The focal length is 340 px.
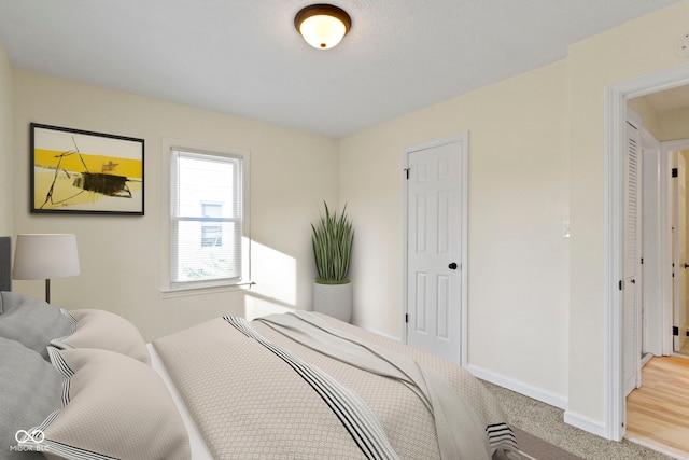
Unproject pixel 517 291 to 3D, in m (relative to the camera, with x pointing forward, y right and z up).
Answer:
(2.71, 1.39, -0.49)

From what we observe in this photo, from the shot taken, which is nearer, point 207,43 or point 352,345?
point 352,345

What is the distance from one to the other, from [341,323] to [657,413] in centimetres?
232

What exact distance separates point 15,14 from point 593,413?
4235 millimetres

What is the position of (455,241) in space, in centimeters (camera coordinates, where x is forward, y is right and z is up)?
(316, 104, -11)

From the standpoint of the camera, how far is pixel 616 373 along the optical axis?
80.1 inches

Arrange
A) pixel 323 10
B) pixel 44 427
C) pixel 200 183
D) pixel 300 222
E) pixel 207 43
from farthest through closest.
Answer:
pixel 300 222, pixel 200 183, pixel 207 43, pixel 323 10, pixel 44 427

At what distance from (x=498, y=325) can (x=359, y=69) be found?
93.3 inches

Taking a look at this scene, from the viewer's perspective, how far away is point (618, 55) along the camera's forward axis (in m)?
2.05

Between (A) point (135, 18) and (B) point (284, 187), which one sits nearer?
(A) point (135, 18)

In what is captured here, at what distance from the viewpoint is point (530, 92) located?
2.62m

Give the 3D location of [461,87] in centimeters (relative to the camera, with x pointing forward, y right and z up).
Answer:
(294, 102, 124)

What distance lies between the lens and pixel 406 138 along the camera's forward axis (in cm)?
363

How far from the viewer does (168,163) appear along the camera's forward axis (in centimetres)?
327

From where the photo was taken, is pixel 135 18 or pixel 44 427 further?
pixel 135 18

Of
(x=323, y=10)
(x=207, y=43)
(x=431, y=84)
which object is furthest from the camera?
(x=431, y=84)

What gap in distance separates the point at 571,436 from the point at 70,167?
4168 mm

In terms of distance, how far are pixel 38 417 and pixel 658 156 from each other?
4.63 meters

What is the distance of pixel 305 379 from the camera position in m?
1.27

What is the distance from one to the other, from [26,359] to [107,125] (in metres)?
2.63

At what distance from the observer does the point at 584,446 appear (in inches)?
78.0

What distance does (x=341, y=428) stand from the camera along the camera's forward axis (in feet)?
3.48

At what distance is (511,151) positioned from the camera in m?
2.75
